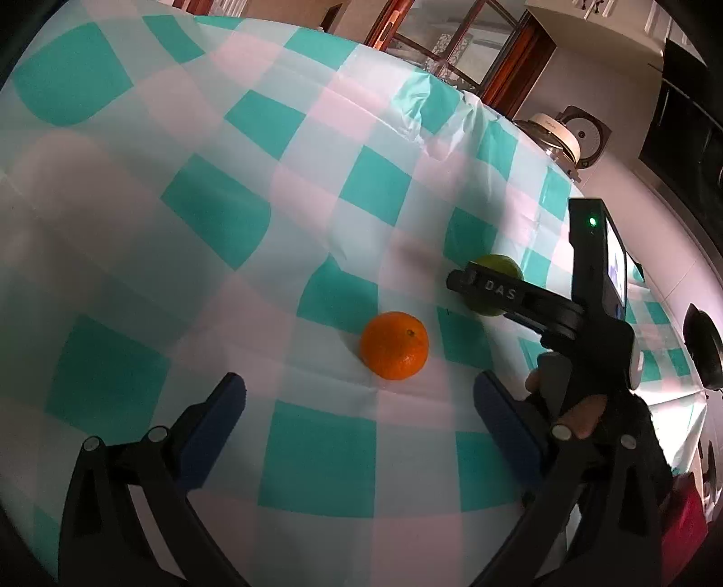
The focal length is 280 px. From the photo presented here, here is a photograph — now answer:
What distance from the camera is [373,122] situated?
0.214 m

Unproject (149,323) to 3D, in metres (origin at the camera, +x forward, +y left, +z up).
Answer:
(0.096, 0.092, -0.012)

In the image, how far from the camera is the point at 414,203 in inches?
9.62

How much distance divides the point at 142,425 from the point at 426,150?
0.986 feet

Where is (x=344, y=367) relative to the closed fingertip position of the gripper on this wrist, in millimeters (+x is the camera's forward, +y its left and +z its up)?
(27, 9, -6)

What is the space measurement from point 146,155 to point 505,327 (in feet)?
1.040

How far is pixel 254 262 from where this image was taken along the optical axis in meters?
0.136

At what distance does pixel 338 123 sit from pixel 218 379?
0.213 m

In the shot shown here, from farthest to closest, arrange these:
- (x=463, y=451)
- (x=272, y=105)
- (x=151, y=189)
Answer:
1. (x=272, y=105)
2. (x=463, y=451)
3. (x=151, y=189)

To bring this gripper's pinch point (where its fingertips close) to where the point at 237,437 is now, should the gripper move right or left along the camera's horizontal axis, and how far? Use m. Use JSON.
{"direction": "left", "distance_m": 0.056}

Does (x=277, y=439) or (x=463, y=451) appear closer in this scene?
(x=277, y=439)

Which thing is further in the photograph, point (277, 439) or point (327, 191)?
point (327, 191)

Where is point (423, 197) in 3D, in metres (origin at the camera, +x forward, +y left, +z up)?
(0.248, -0.060, 0.095)

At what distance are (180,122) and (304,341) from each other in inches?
5.75

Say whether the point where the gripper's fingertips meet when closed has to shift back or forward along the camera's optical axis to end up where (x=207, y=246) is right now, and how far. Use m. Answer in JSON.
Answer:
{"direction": "back", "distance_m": 0.023}

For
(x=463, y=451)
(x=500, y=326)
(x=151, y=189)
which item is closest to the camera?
(x=151, y=189)

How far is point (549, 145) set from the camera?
2.137 feet

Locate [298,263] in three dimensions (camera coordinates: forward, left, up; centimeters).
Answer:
(17.0, 3.9, 2.1)

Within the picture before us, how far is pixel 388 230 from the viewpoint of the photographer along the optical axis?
0.770 feet

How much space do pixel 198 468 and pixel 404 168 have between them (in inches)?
10.23

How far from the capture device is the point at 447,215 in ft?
0.855

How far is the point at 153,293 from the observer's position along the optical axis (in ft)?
0.304

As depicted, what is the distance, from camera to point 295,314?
168 millimetres

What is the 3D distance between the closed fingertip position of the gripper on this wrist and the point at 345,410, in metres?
0.028

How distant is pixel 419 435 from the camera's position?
0.145 metres

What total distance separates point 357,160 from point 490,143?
0.140 metres
